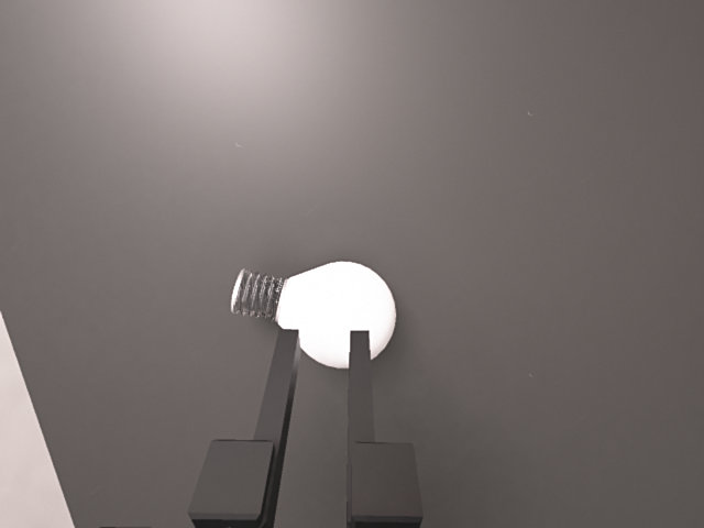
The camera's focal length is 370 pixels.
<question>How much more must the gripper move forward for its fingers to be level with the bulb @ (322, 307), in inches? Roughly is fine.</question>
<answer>About 1 in</answer>
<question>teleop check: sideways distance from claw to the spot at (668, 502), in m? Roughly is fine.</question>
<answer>Right: 0.27 m</answer>
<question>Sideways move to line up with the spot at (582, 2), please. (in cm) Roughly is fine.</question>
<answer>Right: 14 cm</answer>
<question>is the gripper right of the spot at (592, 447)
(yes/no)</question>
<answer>No</answer>
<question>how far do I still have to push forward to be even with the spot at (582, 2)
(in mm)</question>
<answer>About 147 mm</answer>
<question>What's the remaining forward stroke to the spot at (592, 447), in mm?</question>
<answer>About 40 mm</answer>
